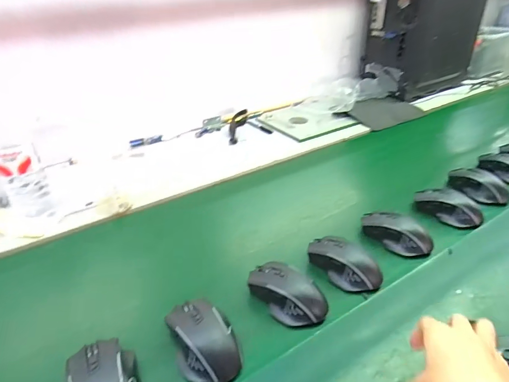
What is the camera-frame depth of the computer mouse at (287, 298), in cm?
49.7
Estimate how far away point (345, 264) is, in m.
0.53
